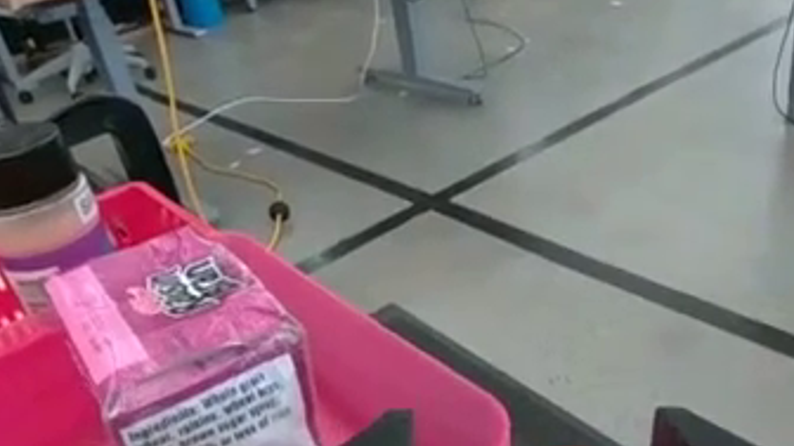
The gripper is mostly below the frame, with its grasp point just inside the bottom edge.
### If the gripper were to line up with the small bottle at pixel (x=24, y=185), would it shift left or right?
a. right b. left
b.

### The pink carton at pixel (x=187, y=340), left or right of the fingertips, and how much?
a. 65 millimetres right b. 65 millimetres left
b.

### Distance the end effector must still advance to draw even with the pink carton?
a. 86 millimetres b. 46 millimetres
b.

